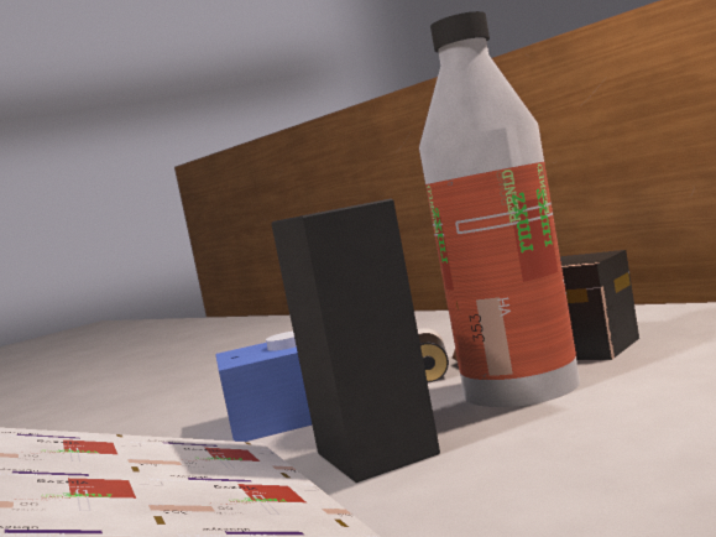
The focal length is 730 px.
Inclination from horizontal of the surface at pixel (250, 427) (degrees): 90
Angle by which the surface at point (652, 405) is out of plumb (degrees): 90
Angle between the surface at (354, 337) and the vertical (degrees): 0
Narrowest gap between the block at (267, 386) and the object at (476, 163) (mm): 72
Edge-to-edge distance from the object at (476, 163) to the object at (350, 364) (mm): 49
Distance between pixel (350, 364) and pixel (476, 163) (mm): 126
